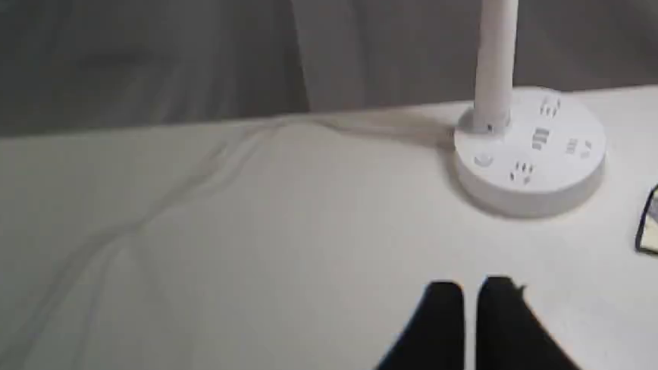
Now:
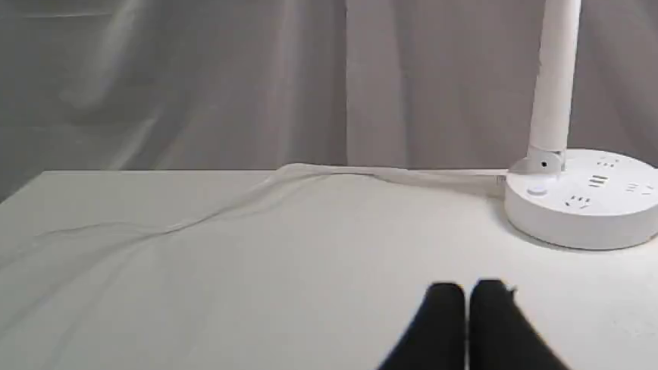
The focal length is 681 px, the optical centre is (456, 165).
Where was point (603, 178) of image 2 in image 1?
[546, 133]
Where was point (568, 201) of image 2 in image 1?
[513, 171]
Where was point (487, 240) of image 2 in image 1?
[440, 211]
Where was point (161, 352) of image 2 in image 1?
out of view
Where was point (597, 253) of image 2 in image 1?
[539, 221]
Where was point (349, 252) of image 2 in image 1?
[312, 237]
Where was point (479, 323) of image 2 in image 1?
on the gripper
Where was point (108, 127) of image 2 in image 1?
out of view
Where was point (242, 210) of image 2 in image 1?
[202, 184]
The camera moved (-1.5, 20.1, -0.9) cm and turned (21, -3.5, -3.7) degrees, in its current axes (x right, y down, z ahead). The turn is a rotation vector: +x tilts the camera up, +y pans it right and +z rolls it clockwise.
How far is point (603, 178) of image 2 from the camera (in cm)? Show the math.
Same point in image 1: (546, 133)
Lens distortion: small
Corrected for the turn = (546, 133) rotated by (-21, 3.5, 3.7) degrees = (589, 399)
Shift in y = 399 - 178 = 221 px
Pixels from centre = 399 - 165 = 234 px
Depth = (focal length * move down - pixels from centre * move ahead) / shift = (681 * 20.1 - 234 * (-0.9)) / 221 = (13688.1 - (-210.6)) / 221 = 13898.7 / 221 = 62.9 cm
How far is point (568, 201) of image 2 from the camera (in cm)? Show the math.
Same point in image 1: (513, 171)
Lens distortion: small
Corrected for the turn = (513, 171) rotated by (-21, 3.5, 3.7) degrees = (552, 440)
Shift in y = 440 - 201 = 239 px
Pixels from centre = 440 - 165 = 275 px
Depth = (focal length * move down - pixels from centre * move ahead) / shift = (681 * 20.1 - 275 * (-0.9)) / 239 = (13688.1 - (-247.5)) / 239 = 13935.6 / 239 = 58.3 cm
